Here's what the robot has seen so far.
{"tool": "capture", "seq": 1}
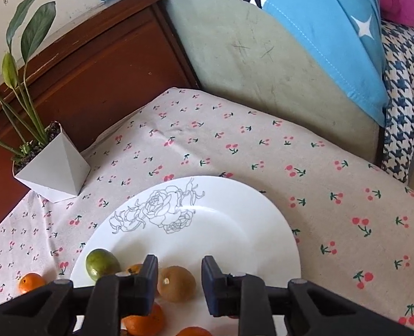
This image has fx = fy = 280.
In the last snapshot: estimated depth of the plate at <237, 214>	0.229 m
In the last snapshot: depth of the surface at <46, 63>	0.328 m
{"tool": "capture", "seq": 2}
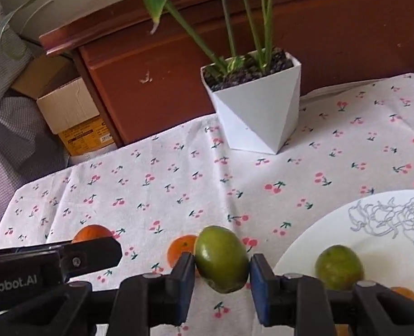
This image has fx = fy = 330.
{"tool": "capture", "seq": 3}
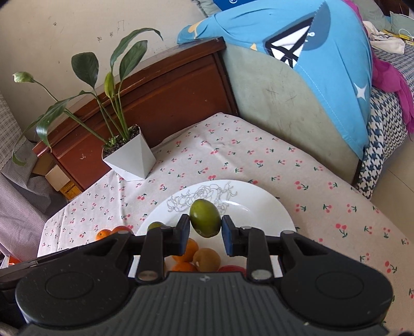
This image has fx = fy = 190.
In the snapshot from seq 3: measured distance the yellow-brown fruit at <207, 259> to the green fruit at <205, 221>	0.062 m
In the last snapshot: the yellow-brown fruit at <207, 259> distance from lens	0.178 m
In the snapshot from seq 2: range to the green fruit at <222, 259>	0.138 m
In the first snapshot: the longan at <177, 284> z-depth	0.182 m
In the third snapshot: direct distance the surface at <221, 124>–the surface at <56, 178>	0.540 m
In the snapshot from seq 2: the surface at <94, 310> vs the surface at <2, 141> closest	the surface at <94, 310>
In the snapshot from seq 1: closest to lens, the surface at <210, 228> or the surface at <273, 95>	the surface at <210, 228>
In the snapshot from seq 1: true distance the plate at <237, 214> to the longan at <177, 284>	0.078 m
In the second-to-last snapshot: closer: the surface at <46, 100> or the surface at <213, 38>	the surface at <213, 38>
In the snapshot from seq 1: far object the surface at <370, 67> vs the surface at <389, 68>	the surface at <389, 68>
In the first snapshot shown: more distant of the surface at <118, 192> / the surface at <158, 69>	the surface at <158, 69>
